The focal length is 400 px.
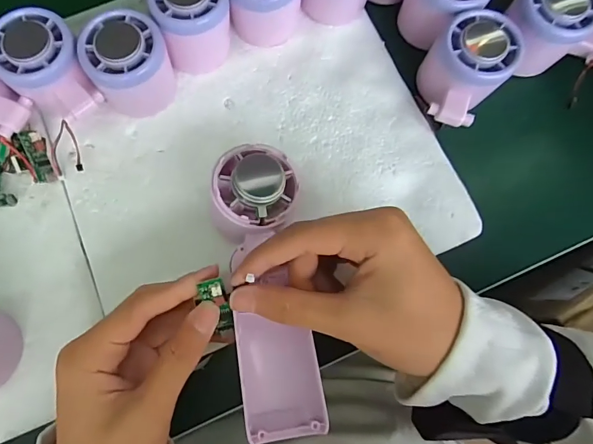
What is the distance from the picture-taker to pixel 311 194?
297 mm

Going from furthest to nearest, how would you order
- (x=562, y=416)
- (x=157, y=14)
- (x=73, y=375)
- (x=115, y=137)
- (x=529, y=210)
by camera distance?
(x=529, y=210)
(x=115, y=137)
(x=157, y=14)
(x=562, y=416)
(x=73, y=375)

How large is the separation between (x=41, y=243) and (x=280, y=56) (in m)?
0.228

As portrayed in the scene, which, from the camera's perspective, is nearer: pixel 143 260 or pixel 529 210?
pixel 143 260

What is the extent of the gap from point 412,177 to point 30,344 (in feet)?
0.954

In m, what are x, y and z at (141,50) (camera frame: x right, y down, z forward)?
(-0.101, -0.112, 0.249)

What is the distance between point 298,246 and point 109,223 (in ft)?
0.491

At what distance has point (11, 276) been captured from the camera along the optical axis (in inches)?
10.36

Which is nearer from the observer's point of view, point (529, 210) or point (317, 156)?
point (317, 156)

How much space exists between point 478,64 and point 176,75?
0.217 m

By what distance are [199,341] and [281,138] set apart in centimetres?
15.8

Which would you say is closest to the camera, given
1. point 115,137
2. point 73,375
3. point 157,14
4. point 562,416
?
point 73,375

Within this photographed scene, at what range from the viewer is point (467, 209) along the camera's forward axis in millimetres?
306

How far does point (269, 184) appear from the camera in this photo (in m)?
0.239

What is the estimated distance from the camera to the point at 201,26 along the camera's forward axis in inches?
10.48

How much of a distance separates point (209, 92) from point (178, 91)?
2.4cm

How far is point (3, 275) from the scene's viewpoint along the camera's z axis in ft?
0.861

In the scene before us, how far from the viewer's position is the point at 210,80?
307 millimetres

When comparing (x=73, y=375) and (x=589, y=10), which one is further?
(x=589, y=10)

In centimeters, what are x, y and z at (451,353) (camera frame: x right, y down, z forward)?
(7.5, 6.4, 21.1)

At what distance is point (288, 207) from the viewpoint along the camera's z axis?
24.4 centimetres

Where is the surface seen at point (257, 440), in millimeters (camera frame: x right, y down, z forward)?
(-21, 111, 212)

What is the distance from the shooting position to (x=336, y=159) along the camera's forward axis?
0.305 meters
